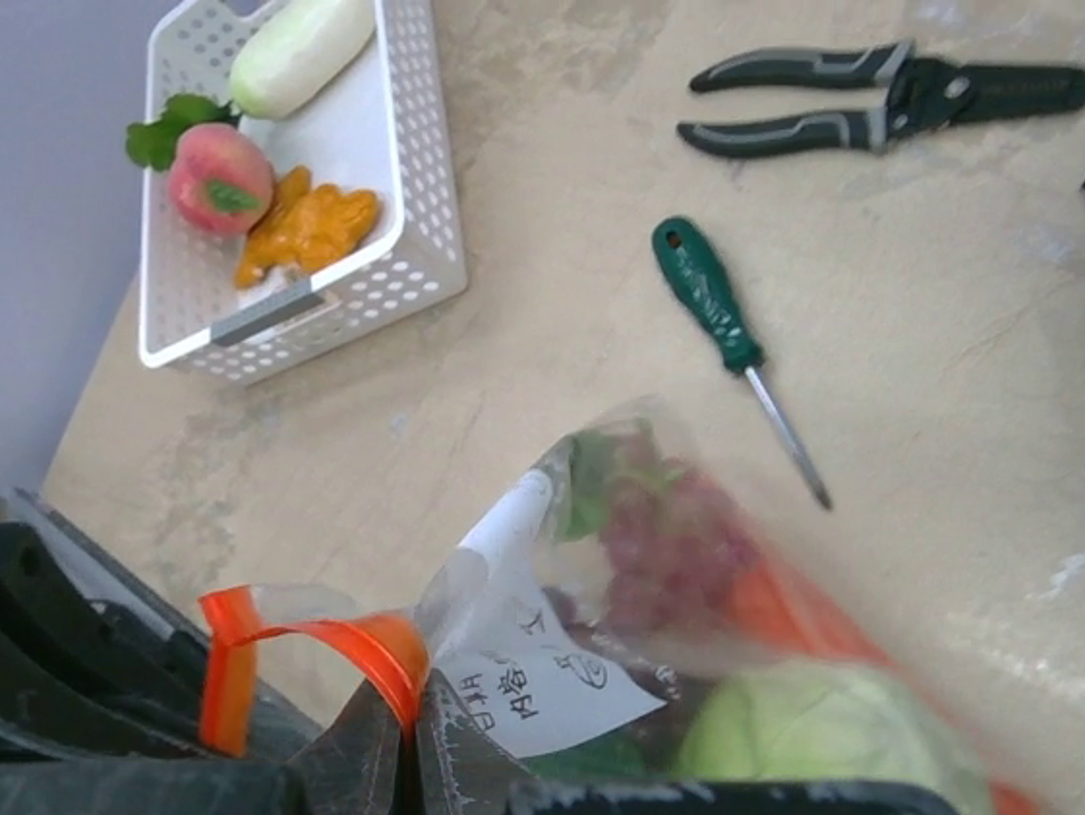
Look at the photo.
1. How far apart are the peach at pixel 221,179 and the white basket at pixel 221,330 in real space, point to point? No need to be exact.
Somewhere around 121 mm.
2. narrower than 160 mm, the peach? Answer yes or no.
Yes
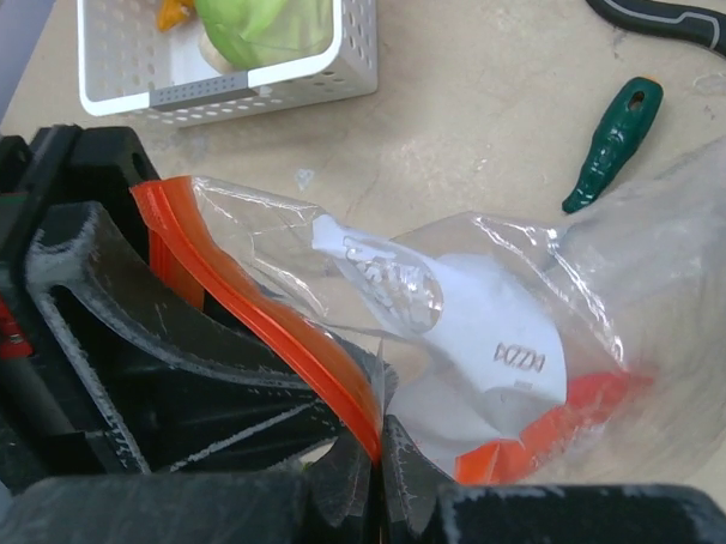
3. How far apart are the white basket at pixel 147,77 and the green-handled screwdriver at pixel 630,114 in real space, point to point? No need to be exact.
Somewhere around 365 mm.
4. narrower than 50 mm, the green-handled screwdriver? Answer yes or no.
Yes
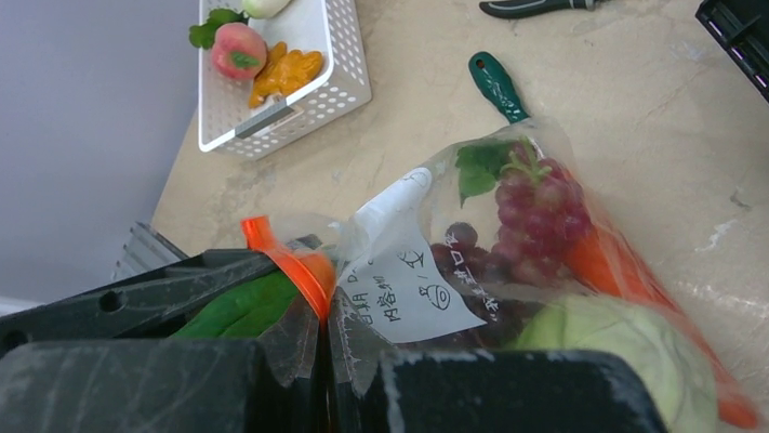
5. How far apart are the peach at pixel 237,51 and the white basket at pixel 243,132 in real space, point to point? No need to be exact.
Somewhere around 125 mm.
